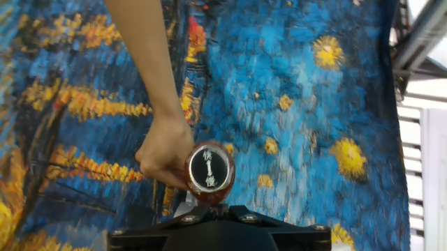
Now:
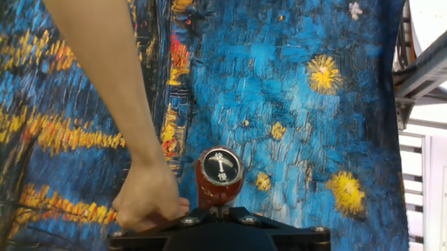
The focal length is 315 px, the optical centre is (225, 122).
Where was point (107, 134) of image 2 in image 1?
[130, 103]
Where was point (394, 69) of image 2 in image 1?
[393, 46]
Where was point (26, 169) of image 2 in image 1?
[57, 132]
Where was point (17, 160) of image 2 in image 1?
[48, 125]
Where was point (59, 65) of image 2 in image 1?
[88, 43]
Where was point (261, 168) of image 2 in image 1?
[269, 134]
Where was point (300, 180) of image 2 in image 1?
[305, 146]
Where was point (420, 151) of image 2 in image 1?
[418, 122]
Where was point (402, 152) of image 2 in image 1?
[401, 122]
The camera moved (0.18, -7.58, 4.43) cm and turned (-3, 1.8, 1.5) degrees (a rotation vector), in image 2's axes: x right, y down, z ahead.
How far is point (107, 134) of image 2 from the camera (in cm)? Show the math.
Same point in image 1: (130, 103)
Lens distortion: small
Without the rotation = (130, 103) rotated by (3, -1.8, -1.5) degrees = (118, 89)
Disparity in y = 89 - 134 = -45 px
Pixels from centre = 89 - 122 = -33 px
Depth = (focal length × move down - pixels from centre × move ahead) / disparity = (315 × (-7.58) - (-33) × 4.43) / (-45) = (-2387.7 - (-146.19)) / (-45) = -2241.51 / (-45) = 49.8 cm
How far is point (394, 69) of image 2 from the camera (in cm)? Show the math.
Same point in image 1: (393, 46)
Lens distortion: small
Without the rotation = (393, 46) rotated by (3, -1.8, -1.5) degrees = (381, 25)
Disparity in y = 25 - 69 = -44 px
Pixels from centre = 25 - 122 = -97 px
Depth = (focal length × move down - pixels from centre × move ahead) / disparity = (315 × (-7.58) - (-97) × 4.43) / (-44) = (-2387.7 - (-429.71)) / (-44) = -1957.99 / (-44) = 44.5 cm
